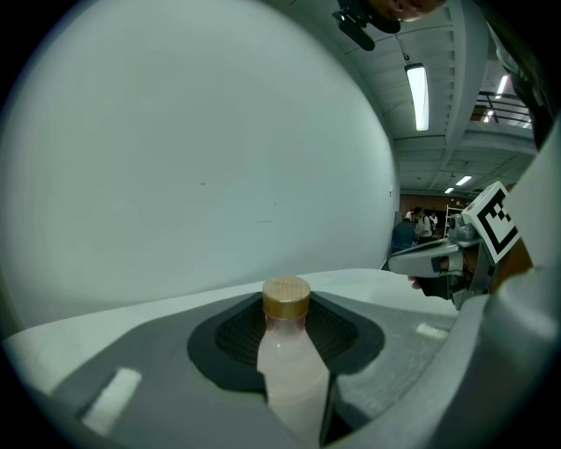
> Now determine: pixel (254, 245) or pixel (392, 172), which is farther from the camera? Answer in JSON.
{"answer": "pixel (392, 172)"}
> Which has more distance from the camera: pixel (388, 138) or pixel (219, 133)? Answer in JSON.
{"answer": "pixel (388, 138)"}
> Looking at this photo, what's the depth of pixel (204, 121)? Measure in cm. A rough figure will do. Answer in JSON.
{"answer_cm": 22}
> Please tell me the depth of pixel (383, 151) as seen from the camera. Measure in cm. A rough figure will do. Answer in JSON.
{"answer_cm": 114}
